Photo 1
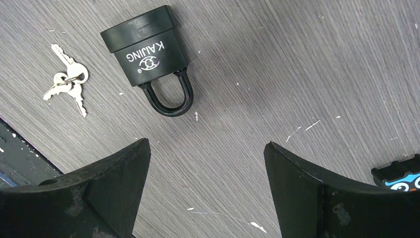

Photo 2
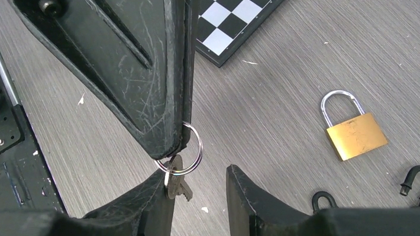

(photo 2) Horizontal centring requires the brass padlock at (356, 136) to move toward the left.
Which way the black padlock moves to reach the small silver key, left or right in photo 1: left.
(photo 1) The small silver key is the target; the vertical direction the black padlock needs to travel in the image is down.
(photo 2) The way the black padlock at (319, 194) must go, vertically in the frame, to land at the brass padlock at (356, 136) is up.
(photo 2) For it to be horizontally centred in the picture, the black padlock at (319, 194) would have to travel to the left.
